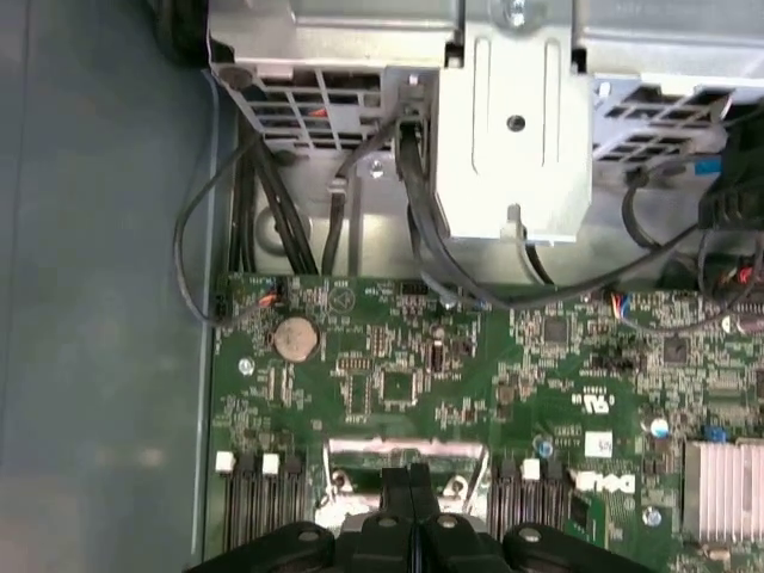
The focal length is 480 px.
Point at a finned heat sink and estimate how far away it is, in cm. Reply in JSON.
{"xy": [724, 488], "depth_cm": 21.4}
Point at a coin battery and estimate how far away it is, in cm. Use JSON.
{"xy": [295, 338], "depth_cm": 21.9}
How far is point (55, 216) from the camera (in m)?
0.12
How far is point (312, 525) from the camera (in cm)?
10.4
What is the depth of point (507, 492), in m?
0.22
